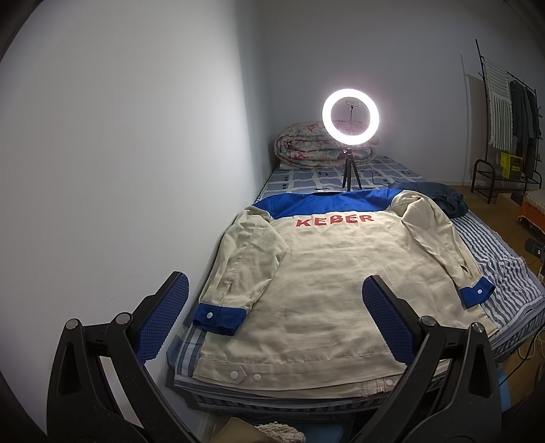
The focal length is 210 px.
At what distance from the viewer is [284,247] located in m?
0.541

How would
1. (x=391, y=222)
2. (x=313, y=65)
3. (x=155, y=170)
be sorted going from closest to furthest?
(x=155, y=170) < (x=391, y=222) < (x=313, y=65)

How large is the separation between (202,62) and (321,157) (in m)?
1.070

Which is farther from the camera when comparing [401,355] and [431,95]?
[431,95]

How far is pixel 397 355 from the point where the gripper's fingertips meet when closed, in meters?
0.091

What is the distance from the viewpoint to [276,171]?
144.4 centimetres

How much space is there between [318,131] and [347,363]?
1.340 m

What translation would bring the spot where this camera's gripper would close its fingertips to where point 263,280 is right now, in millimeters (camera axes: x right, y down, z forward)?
(-25, 113, 318)

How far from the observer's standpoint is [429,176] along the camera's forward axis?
5.850 feet

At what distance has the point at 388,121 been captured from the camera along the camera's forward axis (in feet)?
5.381

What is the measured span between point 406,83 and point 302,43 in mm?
1070

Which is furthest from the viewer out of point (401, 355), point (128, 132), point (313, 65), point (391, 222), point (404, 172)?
point (313, 65)

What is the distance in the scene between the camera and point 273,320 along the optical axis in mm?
346

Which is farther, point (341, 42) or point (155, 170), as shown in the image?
point (341, 42)

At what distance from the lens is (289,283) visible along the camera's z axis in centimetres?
43.6

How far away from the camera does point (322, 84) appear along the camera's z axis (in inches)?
62.66

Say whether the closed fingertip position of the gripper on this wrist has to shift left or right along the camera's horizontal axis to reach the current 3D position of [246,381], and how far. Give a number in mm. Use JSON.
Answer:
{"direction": "left", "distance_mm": 43}

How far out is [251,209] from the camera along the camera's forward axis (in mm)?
743

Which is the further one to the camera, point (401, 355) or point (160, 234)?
point (160, 234)

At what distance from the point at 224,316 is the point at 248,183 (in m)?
0.664

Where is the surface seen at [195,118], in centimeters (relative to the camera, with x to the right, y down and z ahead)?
(-20.1, -24.6, 46.2)

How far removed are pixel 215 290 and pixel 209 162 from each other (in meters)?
0.347

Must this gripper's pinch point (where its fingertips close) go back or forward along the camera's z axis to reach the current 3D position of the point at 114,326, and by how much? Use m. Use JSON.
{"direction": "back", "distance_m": 0.078}

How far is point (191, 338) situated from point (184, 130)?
1.447 ft

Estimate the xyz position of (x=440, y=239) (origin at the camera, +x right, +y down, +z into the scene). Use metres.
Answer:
(0.504, 0.074, 0.477)

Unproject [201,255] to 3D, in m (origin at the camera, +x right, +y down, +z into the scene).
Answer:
(-0.184, 0.102, 0.491)

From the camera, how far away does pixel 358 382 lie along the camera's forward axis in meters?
0.209
